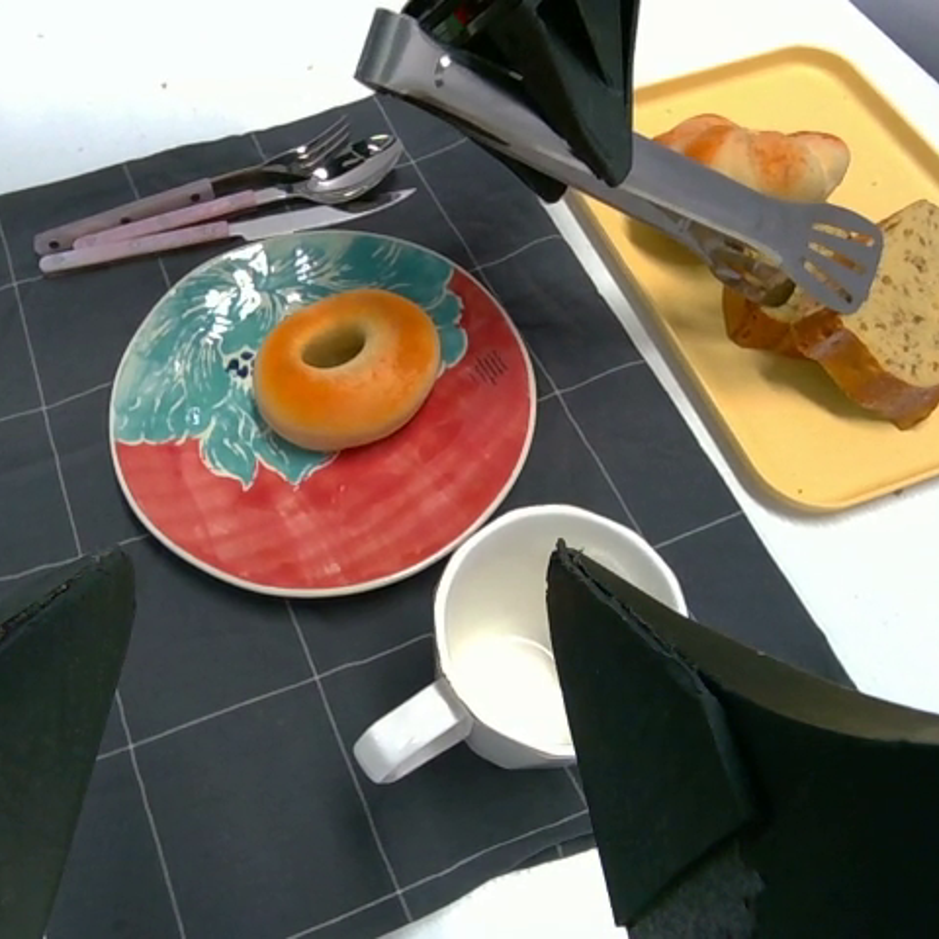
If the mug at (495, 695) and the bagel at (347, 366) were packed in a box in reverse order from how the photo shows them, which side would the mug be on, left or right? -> left
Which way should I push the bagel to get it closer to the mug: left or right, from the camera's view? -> right
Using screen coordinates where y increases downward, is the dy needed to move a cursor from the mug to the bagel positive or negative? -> negative
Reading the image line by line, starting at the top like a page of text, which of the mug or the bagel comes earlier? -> the bagel
